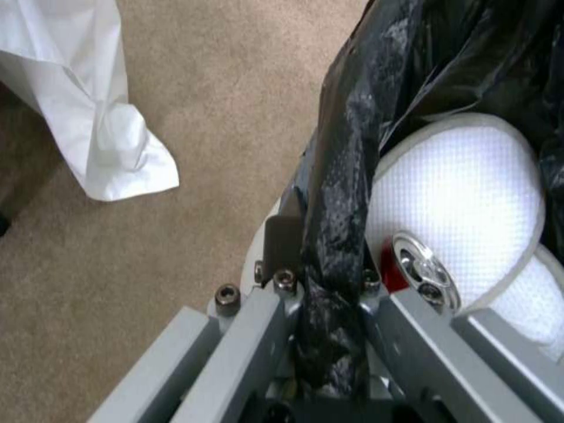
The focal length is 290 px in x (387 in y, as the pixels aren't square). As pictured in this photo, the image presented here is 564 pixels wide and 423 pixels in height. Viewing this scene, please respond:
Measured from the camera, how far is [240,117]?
1.748ft

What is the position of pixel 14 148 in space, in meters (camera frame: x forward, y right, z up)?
(0.380, -0.352, 0.060)

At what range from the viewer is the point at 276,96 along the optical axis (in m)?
0.58

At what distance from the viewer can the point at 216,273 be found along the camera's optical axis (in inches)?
16.55

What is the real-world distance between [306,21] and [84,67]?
54.7 cm

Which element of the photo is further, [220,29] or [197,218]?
[220,29]

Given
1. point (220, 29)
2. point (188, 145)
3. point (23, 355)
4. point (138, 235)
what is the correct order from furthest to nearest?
point (220, 29), point (188, 145), point (138, 235), point (23, 355)

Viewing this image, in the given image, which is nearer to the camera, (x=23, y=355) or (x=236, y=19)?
(x=23, y=355)

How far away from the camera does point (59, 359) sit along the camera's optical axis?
1.067ft

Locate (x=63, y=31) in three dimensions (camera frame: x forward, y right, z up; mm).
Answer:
(236, -178, 110)

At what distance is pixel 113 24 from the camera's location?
36.6cm

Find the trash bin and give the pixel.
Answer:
(346, 175)

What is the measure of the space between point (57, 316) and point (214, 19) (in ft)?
1.59

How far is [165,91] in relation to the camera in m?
0.49

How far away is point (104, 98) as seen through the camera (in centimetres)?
37.4

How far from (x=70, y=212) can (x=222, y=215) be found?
202mm

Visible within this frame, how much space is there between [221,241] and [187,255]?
52 mm

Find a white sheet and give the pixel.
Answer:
[100, 111]

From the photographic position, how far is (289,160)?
53.9cm
